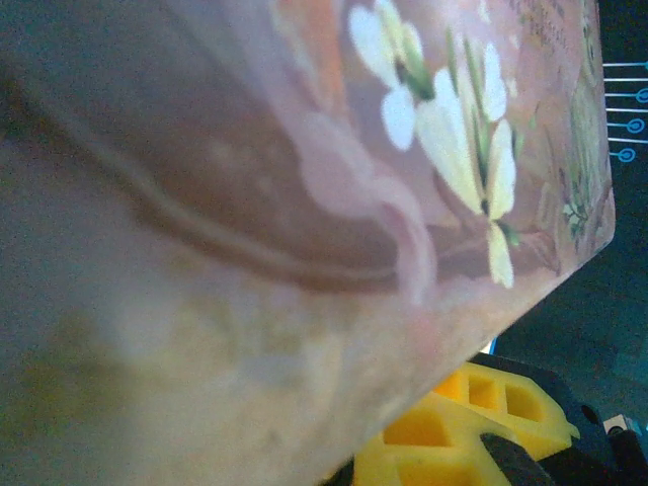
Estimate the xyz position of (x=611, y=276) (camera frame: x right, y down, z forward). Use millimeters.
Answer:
(390, 47, 529)

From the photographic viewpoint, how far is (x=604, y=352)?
0.54m

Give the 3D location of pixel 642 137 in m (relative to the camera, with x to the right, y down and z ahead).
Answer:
(0.403, -0.133, 0.493)

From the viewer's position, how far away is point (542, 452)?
10.6cm

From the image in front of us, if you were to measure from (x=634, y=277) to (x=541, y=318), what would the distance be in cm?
13.1

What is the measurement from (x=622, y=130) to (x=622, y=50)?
0.10 metres

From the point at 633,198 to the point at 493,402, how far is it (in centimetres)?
54.0

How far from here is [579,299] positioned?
557mm

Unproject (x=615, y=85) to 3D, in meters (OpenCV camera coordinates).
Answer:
(0.378, -0.204, 0.507)

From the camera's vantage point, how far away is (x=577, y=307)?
55.9 cm

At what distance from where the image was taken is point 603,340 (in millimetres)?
541

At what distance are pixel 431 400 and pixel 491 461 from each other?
0.70 inches

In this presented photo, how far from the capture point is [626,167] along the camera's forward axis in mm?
507

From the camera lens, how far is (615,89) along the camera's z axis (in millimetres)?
507

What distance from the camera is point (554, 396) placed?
0.12 meters

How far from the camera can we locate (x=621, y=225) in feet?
1.69

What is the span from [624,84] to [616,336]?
33.3cm
